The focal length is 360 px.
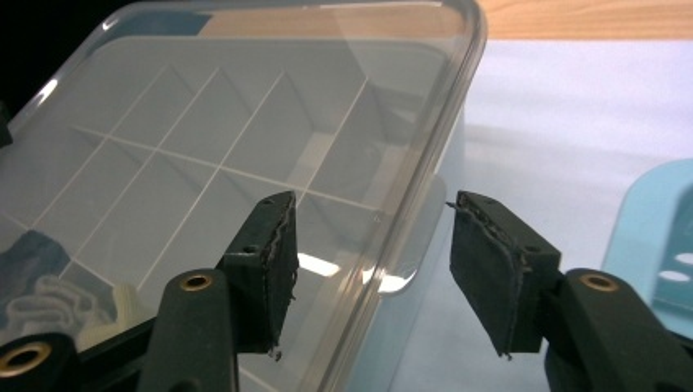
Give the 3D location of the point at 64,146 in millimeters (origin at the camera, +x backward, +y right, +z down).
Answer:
(-270, -215, -38)

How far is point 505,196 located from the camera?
192mm

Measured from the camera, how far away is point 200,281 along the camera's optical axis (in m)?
0.068

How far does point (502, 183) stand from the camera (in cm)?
19.6

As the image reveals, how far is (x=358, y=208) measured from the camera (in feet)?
0.506

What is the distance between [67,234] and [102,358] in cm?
20.1

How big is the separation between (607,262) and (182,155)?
0.218 m

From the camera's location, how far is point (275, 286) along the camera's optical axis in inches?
2.94

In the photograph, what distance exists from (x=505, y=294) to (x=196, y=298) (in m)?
0.060

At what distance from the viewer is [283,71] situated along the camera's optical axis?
8.82 inches

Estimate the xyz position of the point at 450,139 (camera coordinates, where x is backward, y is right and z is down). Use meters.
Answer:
(-0.134, 0.040, -0.021)

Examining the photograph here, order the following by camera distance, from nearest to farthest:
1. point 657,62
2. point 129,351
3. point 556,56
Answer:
point 129,351
point 657,62
point 556,56

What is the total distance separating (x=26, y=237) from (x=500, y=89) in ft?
1.023

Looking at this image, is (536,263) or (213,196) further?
(213,196)

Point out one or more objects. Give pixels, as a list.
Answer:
- lid (247,106)

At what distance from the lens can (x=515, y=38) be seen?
27.1 cm

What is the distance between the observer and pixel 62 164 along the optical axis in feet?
0.849

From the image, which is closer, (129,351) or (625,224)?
(129,351)
